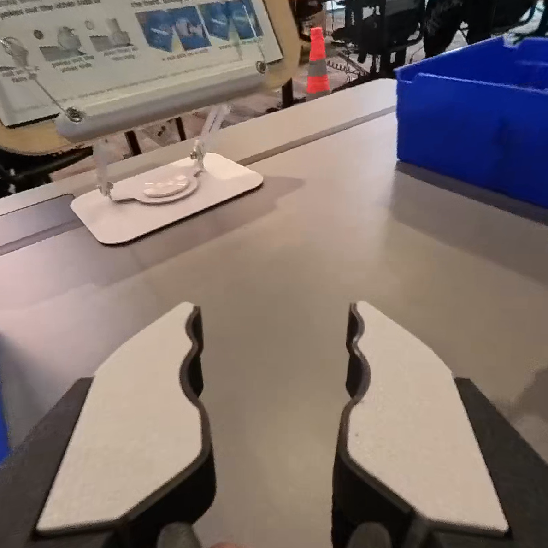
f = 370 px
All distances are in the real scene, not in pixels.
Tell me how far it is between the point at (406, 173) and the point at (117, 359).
477 mm
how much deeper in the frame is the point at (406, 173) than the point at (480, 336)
231 mm
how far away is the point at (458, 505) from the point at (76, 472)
68 mm
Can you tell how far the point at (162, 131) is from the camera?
2405 mm
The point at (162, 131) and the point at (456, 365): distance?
2459 mm
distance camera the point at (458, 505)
57 mm
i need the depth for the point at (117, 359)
95 mm
